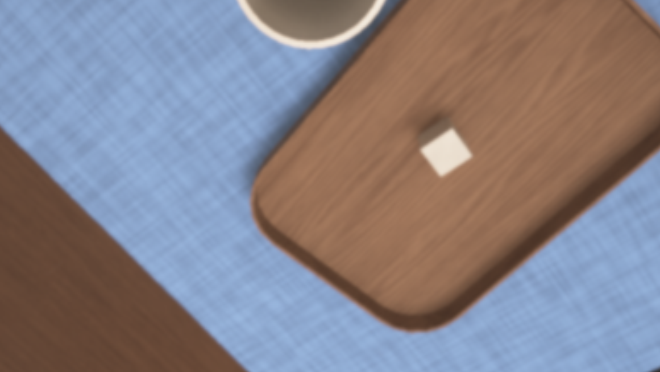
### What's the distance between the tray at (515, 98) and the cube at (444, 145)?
5.6 centimeters.

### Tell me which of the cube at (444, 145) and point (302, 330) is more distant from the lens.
Point (302, 330).

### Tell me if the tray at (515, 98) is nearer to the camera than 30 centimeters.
Nope.

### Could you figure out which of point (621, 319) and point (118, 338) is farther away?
Point (118, 338).

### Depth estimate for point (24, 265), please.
140.2 centimeters.

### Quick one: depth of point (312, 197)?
47.8 centimeters.

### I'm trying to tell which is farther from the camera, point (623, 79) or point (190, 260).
Point (190, 260).

